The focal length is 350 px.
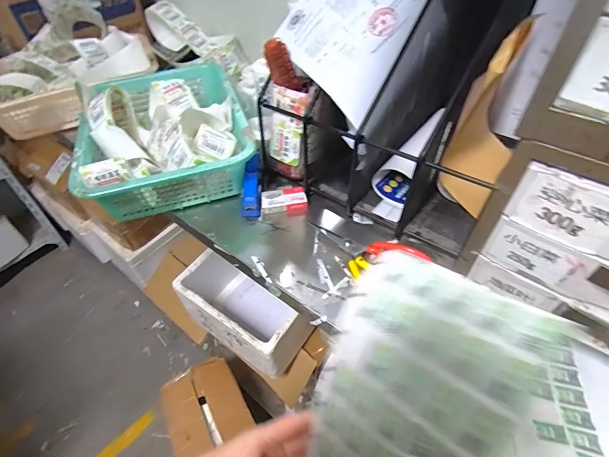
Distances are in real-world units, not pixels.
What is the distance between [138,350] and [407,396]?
1520mm

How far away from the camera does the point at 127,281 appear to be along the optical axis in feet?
5.459

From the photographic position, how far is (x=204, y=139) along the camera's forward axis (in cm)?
53.0

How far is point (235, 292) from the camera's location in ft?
3.383

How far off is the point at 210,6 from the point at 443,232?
917 mm

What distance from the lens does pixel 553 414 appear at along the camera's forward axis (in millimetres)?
334

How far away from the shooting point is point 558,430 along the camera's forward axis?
1.062 feet

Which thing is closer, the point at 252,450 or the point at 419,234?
the point at 252,450

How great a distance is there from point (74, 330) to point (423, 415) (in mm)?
1849

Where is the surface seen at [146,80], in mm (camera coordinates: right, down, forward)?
(-325, -302, 707)

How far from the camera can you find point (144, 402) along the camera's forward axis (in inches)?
52.31

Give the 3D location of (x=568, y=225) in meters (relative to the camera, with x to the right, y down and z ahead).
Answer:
(0.195, -0.001, 0.277)

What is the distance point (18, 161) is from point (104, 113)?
1.640 metres

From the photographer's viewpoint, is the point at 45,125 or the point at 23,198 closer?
the point at 45,125

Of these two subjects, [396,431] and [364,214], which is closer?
[396,431]

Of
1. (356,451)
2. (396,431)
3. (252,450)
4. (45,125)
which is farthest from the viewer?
(45,125)

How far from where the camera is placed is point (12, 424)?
1.223m

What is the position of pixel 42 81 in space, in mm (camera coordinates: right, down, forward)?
(-625, -349, 804)

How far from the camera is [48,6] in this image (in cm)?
80.7

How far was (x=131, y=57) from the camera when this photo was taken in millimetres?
825

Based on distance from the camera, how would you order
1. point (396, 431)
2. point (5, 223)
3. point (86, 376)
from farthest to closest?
point (5, 223)
point (86, 376)
point (396, 431)

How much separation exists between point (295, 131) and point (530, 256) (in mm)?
330

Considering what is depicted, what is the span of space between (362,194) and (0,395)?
1914 millimetres
